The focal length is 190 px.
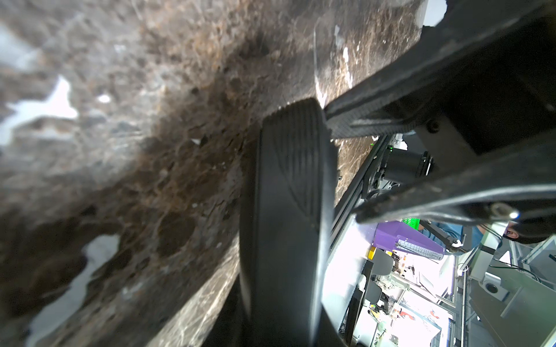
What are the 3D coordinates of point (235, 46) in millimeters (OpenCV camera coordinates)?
(-15, -45, 76)

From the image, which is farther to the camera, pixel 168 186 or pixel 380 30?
pixel 380 30

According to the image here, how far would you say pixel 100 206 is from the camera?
0.180ft

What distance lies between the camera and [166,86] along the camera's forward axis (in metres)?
0.061

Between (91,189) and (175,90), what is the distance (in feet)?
0.117

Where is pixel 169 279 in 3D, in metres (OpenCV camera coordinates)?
(-0.042, 0.042, 0.078)

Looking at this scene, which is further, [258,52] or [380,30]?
[380,30]

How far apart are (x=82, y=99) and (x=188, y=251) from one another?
6.1cm

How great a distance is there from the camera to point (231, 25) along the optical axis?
0.073 m

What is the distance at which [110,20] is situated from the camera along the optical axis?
0.155 ft

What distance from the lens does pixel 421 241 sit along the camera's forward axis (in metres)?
0.659

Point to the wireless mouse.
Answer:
(289, 210)

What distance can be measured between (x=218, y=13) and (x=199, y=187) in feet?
0.196

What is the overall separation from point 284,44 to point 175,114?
0.214ft

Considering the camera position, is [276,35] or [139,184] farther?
[276,35]

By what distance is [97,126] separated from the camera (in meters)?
0.050

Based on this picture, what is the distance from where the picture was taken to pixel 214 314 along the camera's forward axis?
0.106 meters

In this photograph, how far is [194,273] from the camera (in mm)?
88
